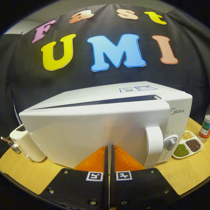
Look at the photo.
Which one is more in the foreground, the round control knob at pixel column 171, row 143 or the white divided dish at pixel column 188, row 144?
round control knob

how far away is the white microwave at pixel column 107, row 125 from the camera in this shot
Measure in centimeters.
11.8

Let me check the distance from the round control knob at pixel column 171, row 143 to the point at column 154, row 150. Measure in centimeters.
8.0

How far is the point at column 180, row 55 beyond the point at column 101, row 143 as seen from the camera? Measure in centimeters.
29.3

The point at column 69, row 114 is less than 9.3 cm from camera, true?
No

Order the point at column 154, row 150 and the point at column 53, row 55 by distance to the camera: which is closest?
point at column 154, row 150

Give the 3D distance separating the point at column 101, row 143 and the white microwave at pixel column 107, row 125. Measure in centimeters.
4.1

